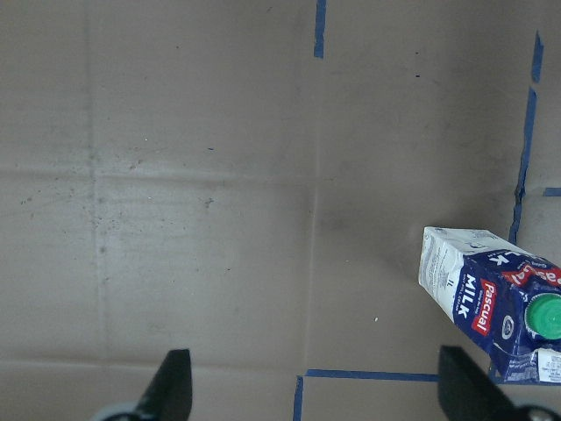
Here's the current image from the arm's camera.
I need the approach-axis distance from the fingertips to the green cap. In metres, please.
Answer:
0.124 m
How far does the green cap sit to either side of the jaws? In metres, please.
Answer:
right 0.171 m
